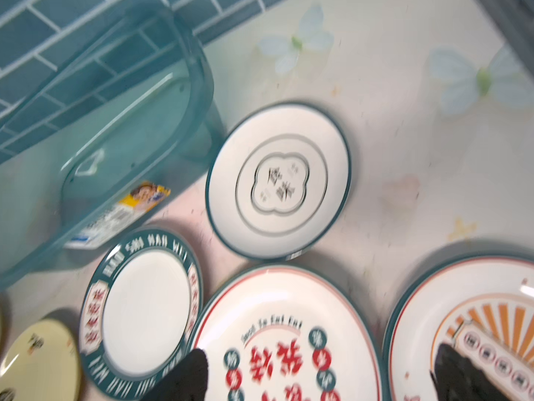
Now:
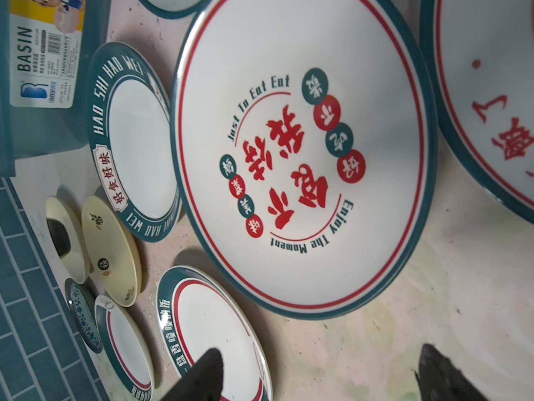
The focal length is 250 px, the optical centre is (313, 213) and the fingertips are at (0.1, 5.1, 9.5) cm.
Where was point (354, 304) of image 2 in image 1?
out of view
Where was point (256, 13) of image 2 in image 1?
[296, 284]
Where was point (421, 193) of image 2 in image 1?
out of view
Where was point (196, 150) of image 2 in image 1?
[210, 338]
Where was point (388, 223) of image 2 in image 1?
out of view
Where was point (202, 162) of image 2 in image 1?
[211, 349]
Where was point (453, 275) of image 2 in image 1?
out of view
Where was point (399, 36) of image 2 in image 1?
[373, 348]
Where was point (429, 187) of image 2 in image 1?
out of view
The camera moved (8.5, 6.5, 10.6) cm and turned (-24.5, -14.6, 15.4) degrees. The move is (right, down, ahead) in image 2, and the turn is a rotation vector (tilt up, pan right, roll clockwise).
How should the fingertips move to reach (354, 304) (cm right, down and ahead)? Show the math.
Same point in image 1: out of view, so can't triangulate
Depth ≈ 15.5 cm
Right of the camera ≈ 2.5 cm
Down from the camera ≈ 5.2 cm
From the fingertips = (right, down, depth) - fingertips = (2.5, 5.2, 15.5) - (0.1, 5.1, 9.5) = (2.4, 0.1, 6.0) cm
If I closed now, would that point be between the fingertips? no
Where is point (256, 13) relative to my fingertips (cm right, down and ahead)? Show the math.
Same point in image 1: (296, 284)
Lens distortion: small, but non-square pixels can throw off triangulation
Depth ≈ 15.6 cm
Right of the camera ≈ -3.6 cm
Down from the camera ≈ -11.6 cm
From the fingertips = (right, down, depth) - fingertips = (-3.6, -11.6, 15.6) - (0.1, 5.1, 9.5) = (-3.7, -16.7, 6.1) cm
If I closed now, would that point be between the fingertips? no
